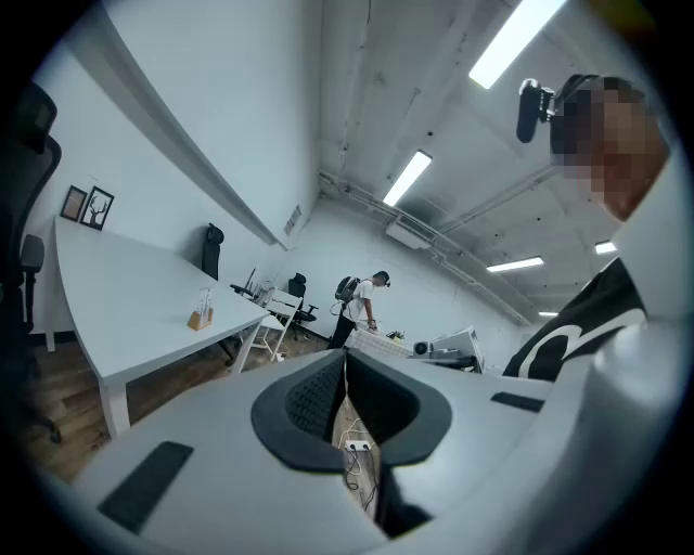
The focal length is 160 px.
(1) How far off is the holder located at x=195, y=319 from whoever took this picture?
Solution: Close to 41cm.
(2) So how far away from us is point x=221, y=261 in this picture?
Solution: 158cm, roughly.
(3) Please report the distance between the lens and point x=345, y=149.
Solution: Somewhere near 187cm.
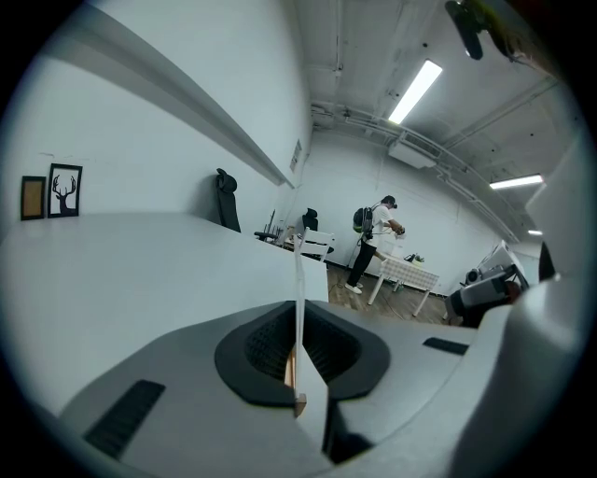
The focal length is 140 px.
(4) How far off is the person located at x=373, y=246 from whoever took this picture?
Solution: Close to 193cm.
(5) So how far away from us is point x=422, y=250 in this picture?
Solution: 255cm, roughly.
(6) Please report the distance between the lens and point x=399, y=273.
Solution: Somewhere near 158cm.
